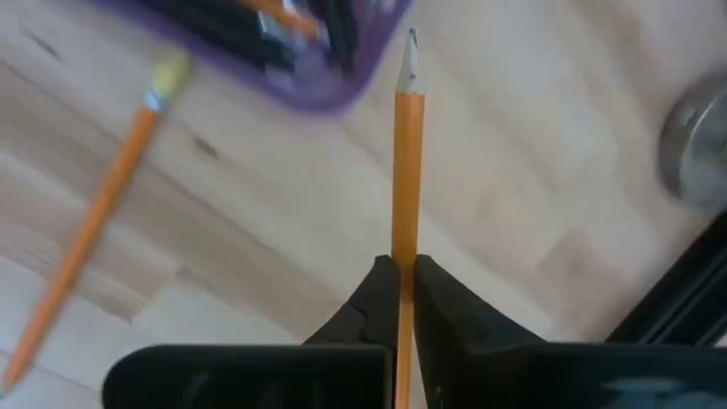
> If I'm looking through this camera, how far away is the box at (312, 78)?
Approximately 18.6 cm
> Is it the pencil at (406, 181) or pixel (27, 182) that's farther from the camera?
Pixel (27, 182)
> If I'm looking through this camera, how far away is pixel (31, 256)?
Approximately 17.6 cm
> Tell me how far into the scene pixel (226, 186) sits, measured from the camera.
Approximately 19.1 cm
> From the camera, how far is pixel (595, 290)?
Approximately 27.7 cm
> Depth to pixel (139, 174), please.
Approximately 17.9 cm
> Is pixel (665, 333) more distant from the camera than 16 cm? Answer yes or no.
Yes
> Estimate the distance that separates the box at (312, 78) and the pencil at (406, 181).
Approximately 11.3 cm
